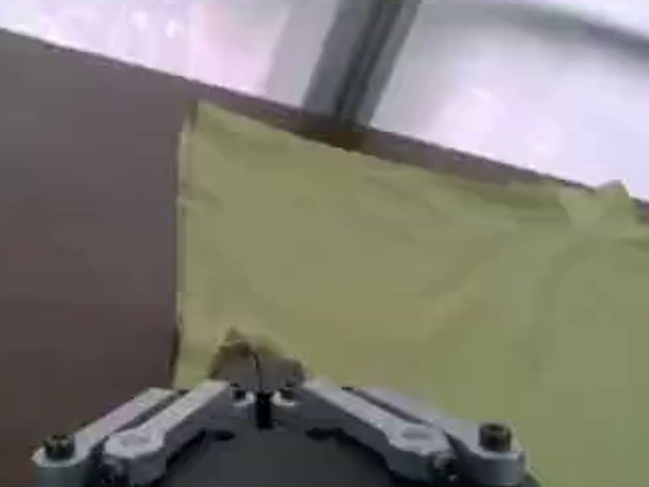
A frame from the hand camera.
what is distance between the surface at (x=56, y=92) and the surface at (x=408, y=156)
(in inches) approximately 13.8 inches
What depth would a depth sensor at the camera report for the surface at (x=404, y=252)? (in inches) approximately 19.9 inches
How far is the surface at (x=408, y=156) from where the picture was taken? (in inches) approximately 27.1 inches
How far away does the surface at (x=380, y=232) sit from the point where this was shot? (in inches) approximately 20.4 inches
